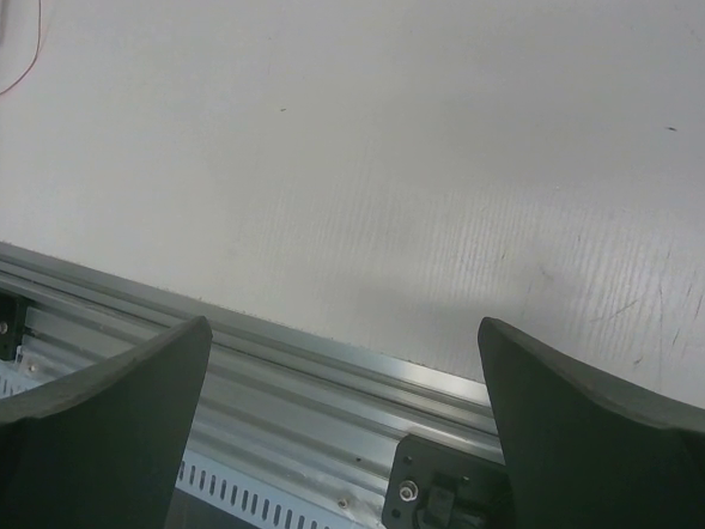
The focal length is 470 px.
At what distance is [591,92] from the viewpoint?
293 mm

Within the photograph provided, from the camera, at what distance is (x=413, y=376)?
332mm

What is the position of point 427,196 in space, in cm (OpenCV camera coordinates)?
(5.3, -4.7, 33.0)

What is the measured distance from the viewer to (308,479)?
0.357 meters

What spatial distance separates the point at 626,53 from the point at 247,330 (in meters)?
0.327

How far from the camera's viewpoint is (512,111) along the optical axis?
0.310 metres

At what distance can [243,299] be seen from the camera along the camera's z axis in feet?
1.257

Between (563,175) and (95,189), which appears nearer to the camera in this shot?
(563,175)

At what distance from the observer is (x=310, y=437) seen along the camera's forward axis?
0.357 meters

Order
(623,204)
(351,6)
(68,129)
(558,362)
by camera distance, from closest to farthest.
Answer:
1. (558,362)
2. (623,204)
3. (351,6)
4. (68,129)

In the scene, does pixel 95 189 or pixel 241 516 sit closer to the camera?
pixel 241 516

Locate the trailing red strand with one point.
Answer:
(40, 24)

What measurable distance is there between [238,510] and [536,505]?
0.341 m

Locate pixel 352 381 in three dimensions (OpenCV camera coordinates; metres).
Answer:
(0.000, 0.087, 0.347)

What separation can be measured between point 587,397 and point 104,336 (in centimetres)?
45.2

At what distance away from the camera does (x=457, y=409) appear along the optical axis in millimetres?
321

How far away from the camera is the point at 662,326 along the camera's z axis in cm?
27.9

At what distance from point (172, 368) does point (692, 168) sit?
30.2 cm
